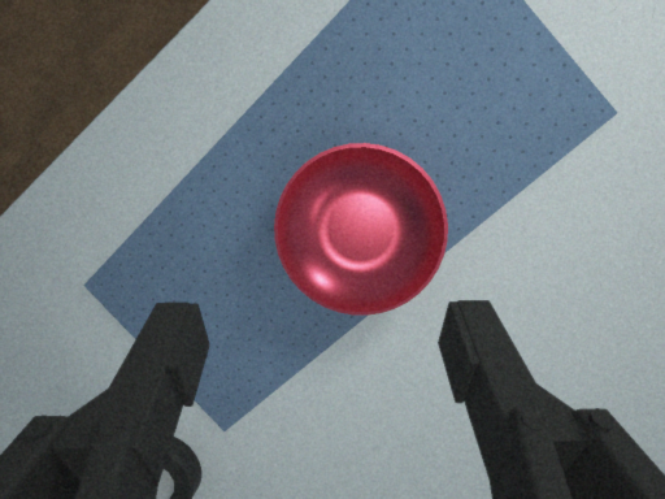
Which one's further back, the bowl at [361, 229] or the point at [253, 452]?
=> point at [253, 452]
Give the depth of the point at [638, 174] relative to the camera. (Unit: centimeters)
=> 32.6
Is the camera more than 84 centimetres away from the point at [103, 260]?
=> No
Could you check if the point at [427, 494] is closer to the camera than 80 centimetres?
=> Yes
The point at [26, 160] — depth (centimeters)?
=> 141.8
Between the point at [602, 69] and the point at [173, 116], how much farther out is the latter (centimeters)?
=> 5.4
